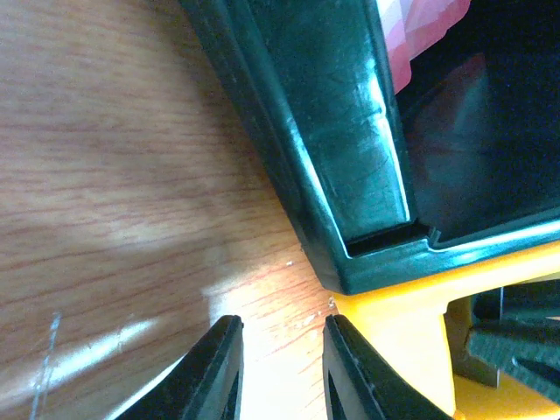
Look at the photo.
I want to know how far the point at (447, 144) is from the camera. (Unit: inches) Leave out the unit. 3.9
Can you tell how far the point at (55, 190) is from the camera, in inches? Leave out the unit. 2.5
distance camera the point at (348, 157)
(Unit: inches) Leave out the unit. 2.6
